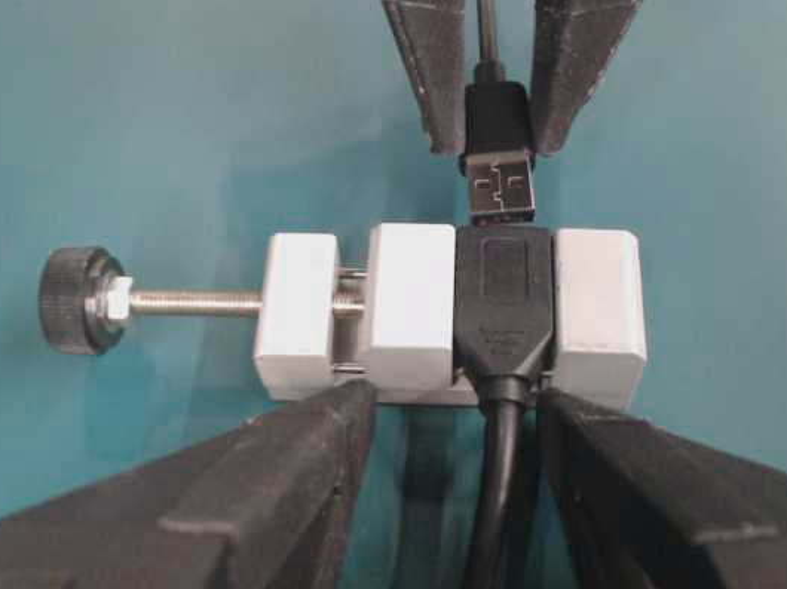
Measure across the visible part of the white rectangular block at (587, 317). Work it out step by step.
Real size ≈ 1.4 cm
Edge pixels: (555, 317), (643, 319)
Size in the image = √((643 − 555)² + (319 − 317)²) = 88 px
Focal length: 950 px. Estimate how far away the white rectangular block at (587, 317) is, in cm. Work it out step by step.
Depth = focal length × real size / size in the image = 950 × 1.4 / 88 = 15.1 cm
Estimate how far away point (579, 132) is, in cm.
19.9
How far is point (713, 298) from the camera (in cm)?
17.9
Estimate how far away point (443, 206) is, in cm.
18.9
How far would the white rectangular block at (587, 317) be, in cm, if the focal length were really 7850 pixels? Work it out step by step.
Depth = focal length × real size / size in the image = 7850 × 1.4 / 88 = 124.9 cm
